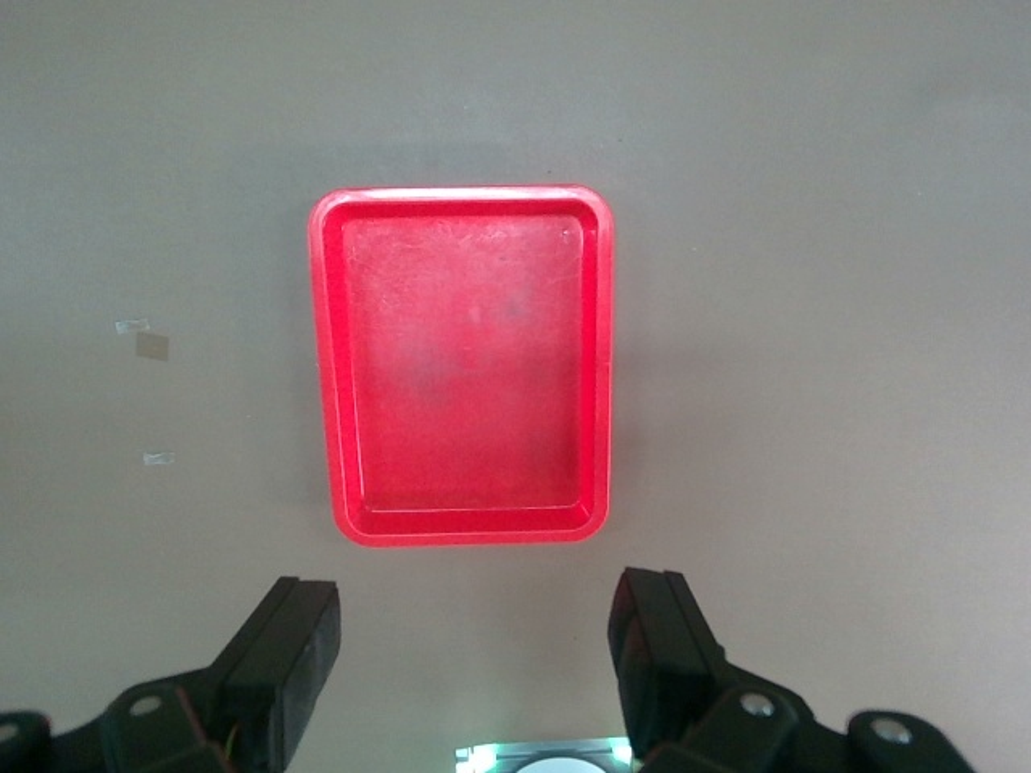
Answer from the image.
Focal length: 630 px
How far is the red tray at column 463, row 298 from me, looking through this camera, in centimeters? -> Estimated at 58.1 centimeters.
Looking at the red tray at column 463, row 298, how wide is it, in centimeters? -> About 26.3 centimeters across.
